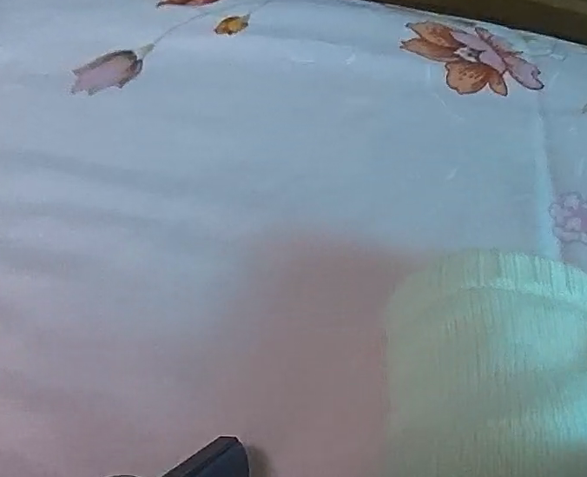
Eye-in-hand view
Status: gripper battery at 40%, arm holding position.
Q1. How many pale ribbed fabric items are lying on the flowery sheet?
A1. There is one pale ribbed fabric item.

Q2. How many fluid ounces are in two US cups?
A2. 16 fluid ounces

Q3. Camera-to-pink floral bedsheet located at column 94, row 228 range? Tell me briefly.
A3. I'd estimate 21.0 cm.

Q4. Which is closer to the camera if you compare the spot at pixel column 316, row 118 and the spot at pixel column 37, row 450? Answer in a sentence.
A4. The spot at pixel column 37, row 450 is nearer the lens.

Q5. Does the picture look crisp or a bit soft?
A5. It looks a bit soft, without much fine detail.

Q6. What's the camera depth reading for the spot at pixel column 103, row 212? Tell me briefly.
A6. About 21.6 cm from the camera.

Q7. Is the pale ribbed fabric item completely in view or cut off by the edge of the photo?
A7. Cut off by the edge

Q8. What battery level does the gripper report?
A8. 40%

